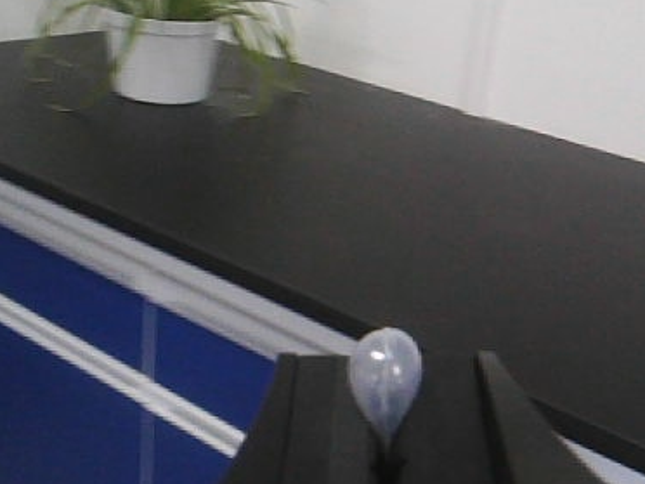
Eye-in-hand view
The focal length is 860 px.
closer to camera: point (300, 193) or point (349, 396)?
point (349, 396)
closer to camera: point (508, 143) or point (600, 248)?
point (600, 248)
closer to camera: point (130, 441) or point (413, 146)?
point (130, 441)
